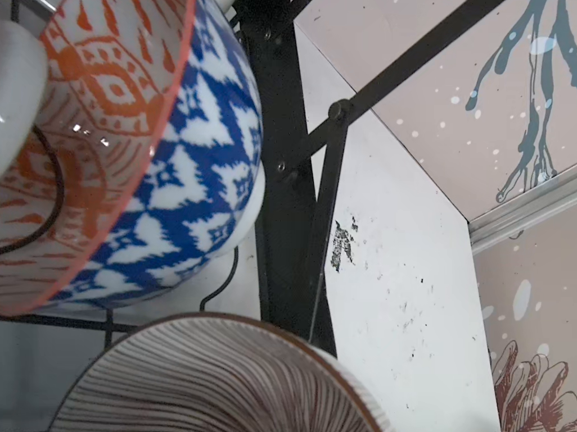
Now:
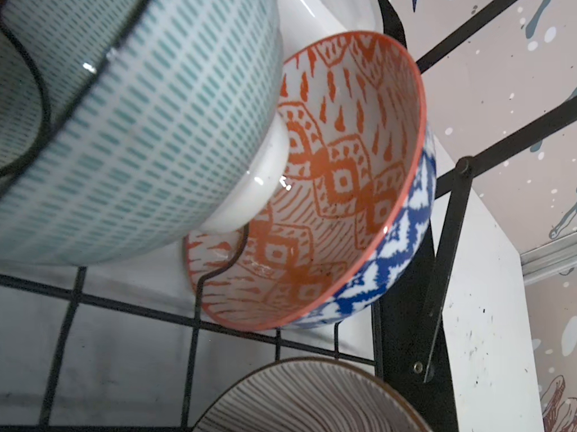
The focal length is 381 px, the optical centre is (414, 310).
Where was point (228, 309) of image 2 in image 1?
[14, 291]
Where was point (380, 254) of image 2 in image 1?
[151, 203]
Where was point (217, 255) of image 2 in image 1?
[21, 230]
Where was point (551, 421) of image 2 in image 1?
[506, 387]
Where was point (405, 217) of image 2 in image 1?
[181, 153]
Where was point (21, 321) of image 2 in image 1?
out of view
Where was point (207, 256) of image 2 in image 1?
[4, 231]
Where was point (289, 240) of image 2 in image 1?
hidden
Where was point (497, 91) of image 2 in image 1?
hidden
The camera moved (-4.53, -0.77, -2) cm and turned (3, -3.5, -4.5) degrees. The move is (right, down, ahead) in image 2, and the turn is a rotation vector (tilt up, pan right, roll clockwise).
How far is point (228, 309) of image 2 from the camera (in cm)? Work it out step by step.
Same point in image 1: (14, 291)
Lens distortion: small
Without the rotation = (14, 291) rotated by (-3, 3.5, 4.5) degrees = (63, 283)
Parallax in x = 63 - 228 = -165 px
Pixels from centre = 63 - 414 = -351 px
Depth = (focal length * move right - pixels from centre * move ahead) / parallax = (381 * (-4.53) - (-351) * (-2)) / (-165) = (-1725.93 - 702) / (-165) = -2427.93 / (-165) = 14.7 cm
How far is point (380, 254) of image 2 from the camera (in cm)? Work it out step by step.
Same point in image 1: (151, 203)
Lens distortion: small, but non-square pixels can throw off triangulation
Depth by eye: about 11.6 cm
